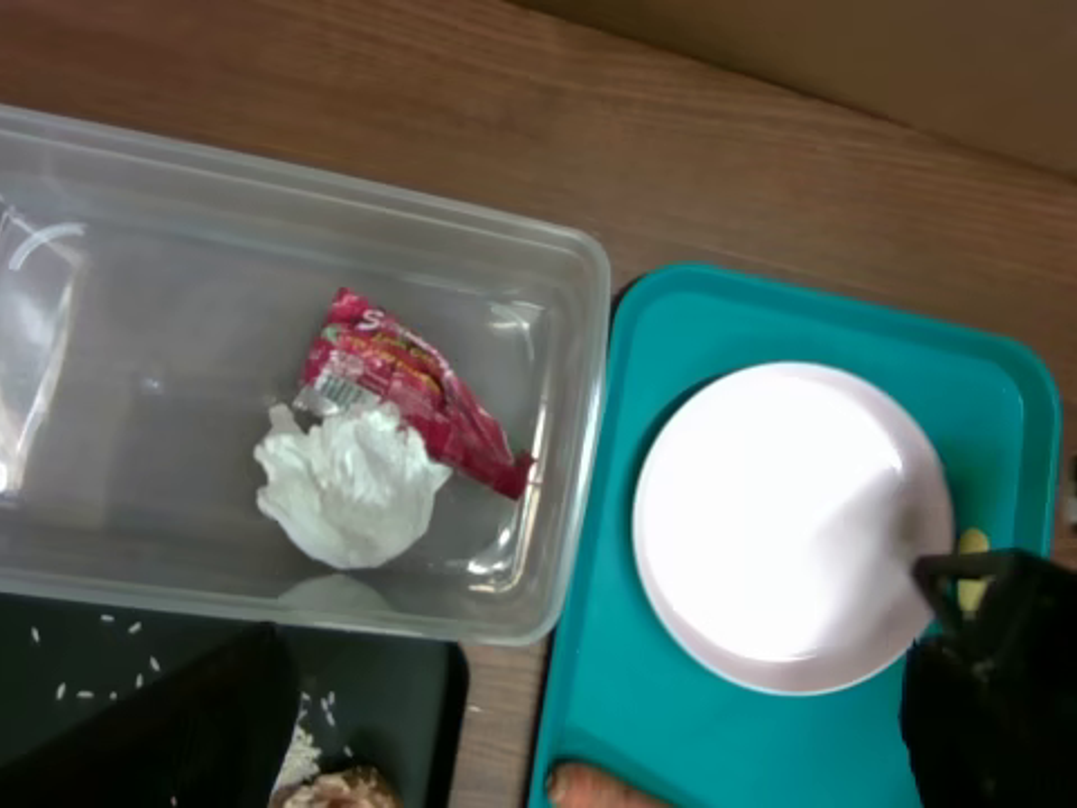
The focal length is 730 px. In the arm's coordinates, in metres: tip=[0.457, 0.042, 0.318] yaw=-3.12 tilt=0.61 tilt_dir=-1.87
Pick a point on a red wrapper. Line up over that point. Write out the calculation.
Red wrapper: pixel (369, 360)
Going straight down, the gripper lands at: (475, 535)
Error right in the image: about -0.058 m
Error up in the image: about 0.093 m
Image right, in the arm's axes = (cos(yaw), sin(yaw)) = (cos(-3.12), sin(-3.12)) = (-1.000, -0.022)
Image up, in the arm's axes = (-sin(yaw), cos(yaw)) = (0.022, -1.000)
Move = error right * image right + error up * image up = -0.058 * (-1.000, -0.022) + 0.093 * (0.022, -1.000) = (0.060, -0.092) m
Target = tip + move = (0.457, 0.042) + (0.060, -0.092) = (0.517, -0.050) m
Distance to move = sqrt(0.060^2 + (-0.092)^2) = 0.110 m
Lined up to begin with (within 0.02 m)? 0.110 >= 0.02, so no
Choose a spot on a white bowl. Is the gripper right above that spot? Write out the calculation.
White bowl: pixel (793, 497)
Going straight down, the gripper lands at: (475, 535)
Error right in the image: about 0.191 m
Error up in the image: about 0.022 m
Image right, in the arm's axes = (cos(yaw), sin(yaw)) = (cos(-3.12), sin(-3.12)) = (-1.000, -0.022)
Image up, in the arm's axes = (-sin(yaw), cos(yaw)) = (0.022, -1.000)
Move = error right * image right + error up * image up = 0.191 * (-1.000, -0.022) + 0.022 * (0.022, -1.000) = (-0.191, -0.026) m
Target = tip + move = (0.457, 0.042) + (-0.191, -0.026) = (0.266, 0.016) m
Distance to move = sqrt((-0.191)^2 + (-0.026)^2) = 0.193 m
Lined up (within 0.02 m)? 0.193 >= 0.02, so no
